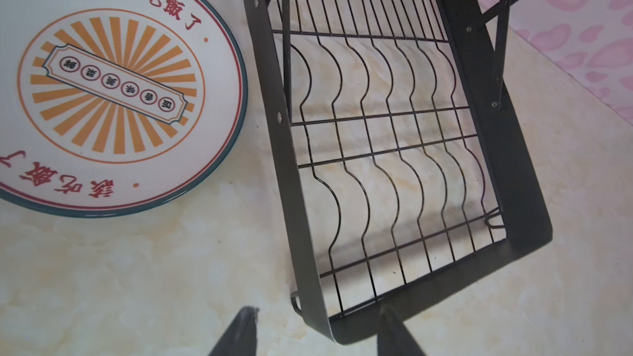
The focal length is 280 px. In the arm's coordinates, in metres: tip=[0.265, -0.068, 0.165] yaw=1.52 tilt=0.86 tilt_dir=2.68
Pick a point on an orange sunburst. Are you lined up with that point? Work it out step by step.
Orange sunburst: at (79, 95)
Going straight down, the gripper lands at: (237, 281)
Error right in the image ≈ -0.128 m
Error up in the image ≈ 0.130 m
Image right, in the arm's axes = (cos(yaw), sin(yaw)) = (cos(1.52), sin(1.52)) = (0.051, 0.999)
Image up, in the arm's axes = (-sin(yaw), cos(yaw)) = (-0.999, 0.051)
Move = error right * image right + error up * image up = -0.128 * (0.051, 0.999) + 0.130 * (-0.999, 0.051) = (-0.136, -0.121) m
Target = tip + move = (0.265, -0.068) + (-0.136, -0.121) = (0.129, -0.189) m
Distance to move = sqrt((-0.136)^2 + (-0.121)^2) = 0.182 m
Lined up (within 0.02 m)? 0.182 >= 0.02, so no
